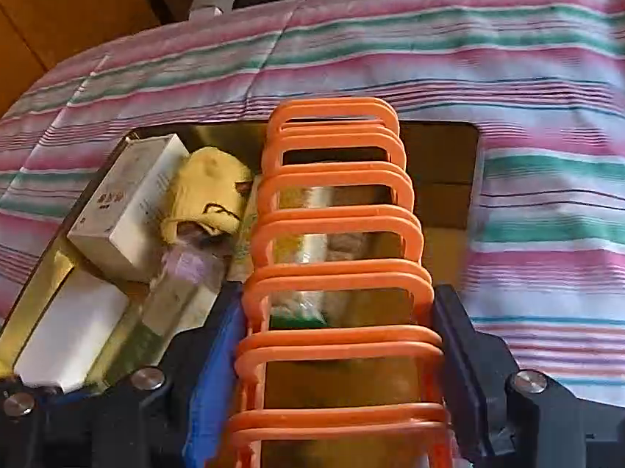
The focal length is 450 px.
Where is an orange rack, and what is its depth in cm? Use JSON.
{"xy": [308, 123], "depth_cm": 14.8}
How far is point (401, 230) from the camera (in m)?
0.119
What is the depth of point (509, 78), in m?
0.306
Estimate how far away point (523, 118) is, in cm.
27.4
